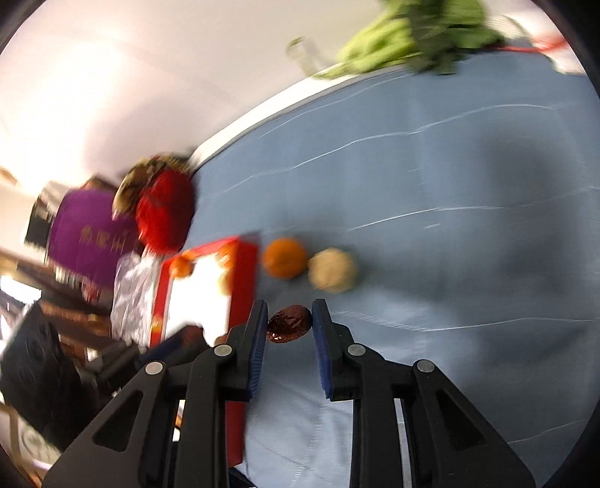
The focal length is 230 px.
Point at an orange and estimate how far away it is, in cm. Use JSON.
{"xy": [284, 256], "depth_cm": 18.3}
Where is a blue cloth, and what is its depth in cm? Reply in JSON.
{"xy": [459, 189], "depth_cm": 11.3}
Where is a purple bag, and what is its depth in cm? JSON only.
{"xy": [90, 246], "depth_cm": 43.9}
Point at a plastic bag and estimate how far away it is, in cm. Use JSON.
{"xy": [136, 280], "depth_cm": 43.3}
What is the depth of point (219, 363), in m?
0.07
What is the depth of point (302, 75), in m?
0.25
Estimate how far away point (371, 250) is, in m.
0.15
